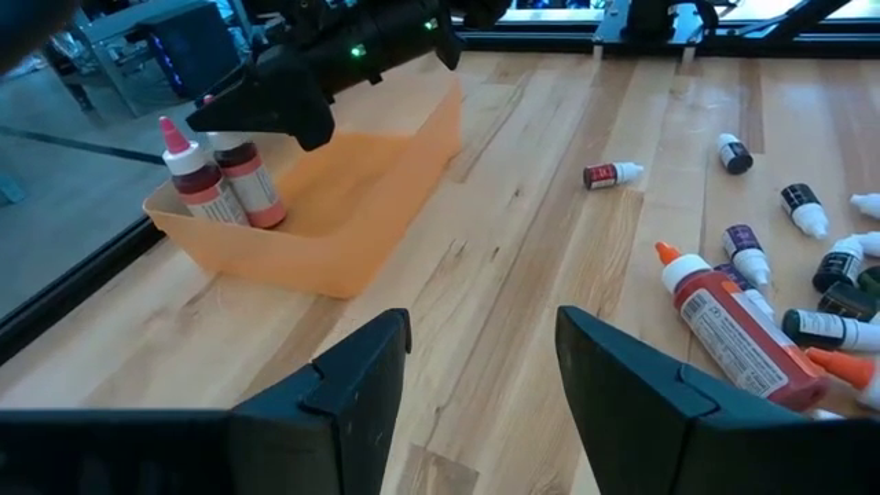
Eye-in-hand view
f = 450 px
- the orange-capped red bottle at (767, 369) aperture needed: 1.3 in
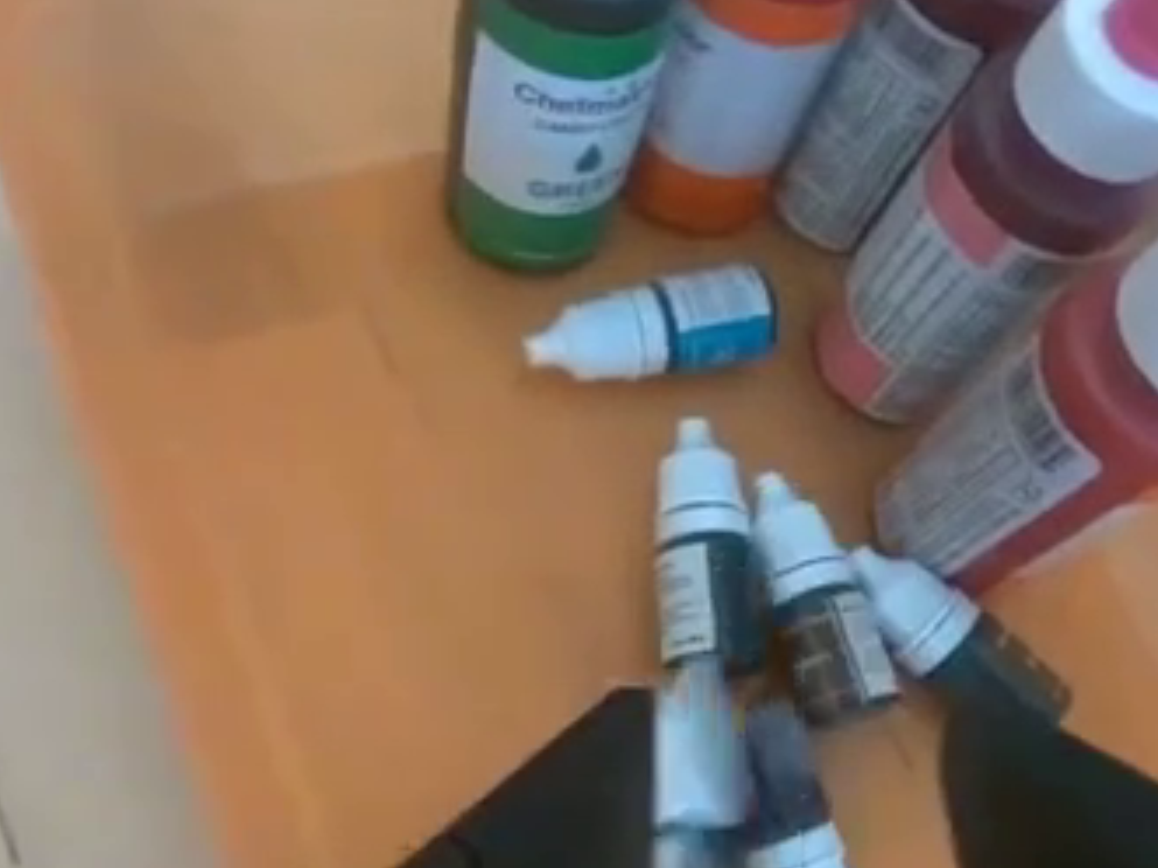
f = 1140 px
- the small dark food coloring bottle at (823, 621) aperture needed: 0.6 in
